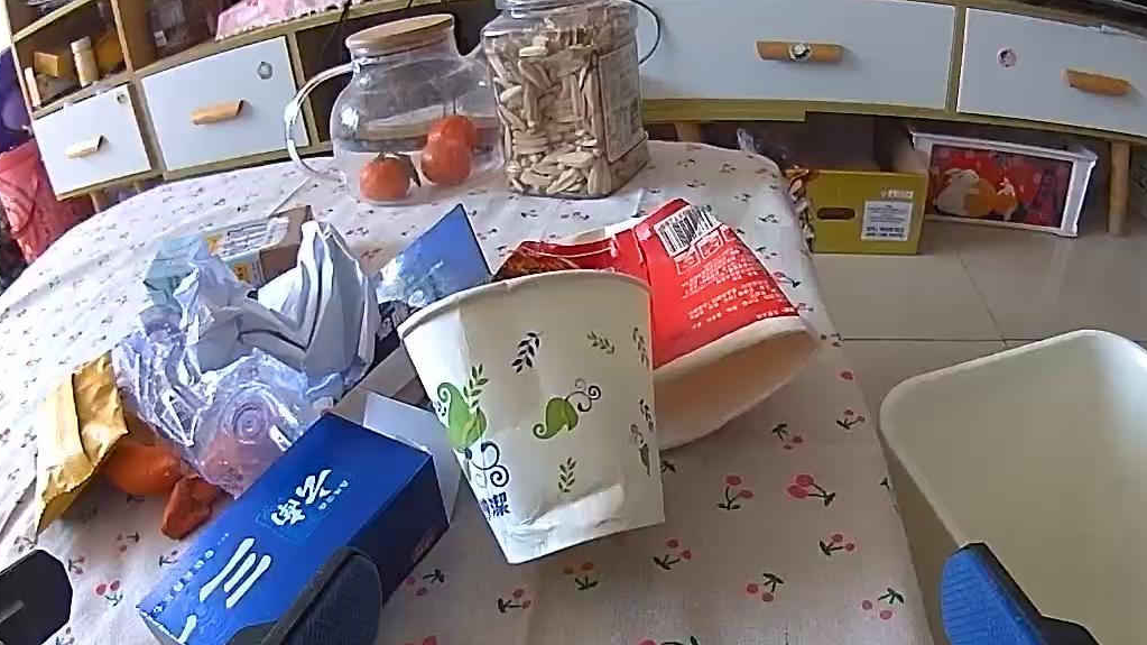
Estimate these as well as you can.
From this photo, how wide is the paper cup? approximately 6.7 cm
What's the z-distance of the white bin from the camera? approximately 40.9 cm
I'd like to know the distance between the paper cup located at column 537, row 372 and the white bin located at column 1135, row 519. approximately 44.6 cm
